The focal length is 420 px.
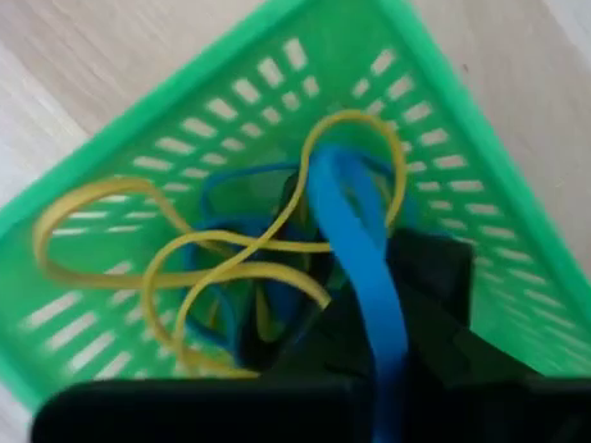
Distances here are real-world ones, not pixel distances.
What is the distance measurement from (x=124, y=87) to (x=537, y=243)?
12.8cm

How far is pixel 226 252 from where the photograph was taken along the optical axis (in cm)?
12.8

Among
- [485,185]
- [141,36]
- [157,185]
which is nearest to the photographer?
[485,185]

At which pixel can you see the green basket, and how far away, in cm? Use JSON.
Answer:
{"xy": [468, 145], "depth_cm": 8.1}

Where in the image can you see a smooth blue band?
(359,249)

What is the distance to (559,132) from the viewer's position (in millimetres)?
130

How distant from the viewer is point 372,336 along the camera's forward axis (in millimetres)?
71

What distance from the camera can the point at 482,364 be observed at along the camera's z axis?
59 millimetres

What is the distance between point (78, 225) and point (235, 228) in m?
0.042

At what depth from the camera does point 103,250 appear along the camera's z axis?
0.124m

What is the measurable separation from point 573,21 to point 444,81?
0.086 m

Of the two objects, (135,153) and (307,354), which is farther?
(135,153)

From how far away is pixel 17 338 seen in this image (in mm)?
98

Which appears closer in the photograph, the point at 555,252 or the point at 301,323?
the point at 555,252

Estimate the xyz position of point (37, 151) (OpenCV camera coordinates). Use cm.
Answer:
(-8.4, -2.3, 14.4)

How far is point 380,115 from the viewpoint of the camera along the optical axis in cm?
11.7

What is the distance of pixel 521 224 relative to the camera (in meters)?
0.083

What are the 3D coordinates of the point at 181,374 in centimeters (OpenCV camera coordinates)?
(-3.4, 4.6, 12.9)

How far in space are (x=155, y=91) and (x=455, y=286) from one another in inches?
3.25
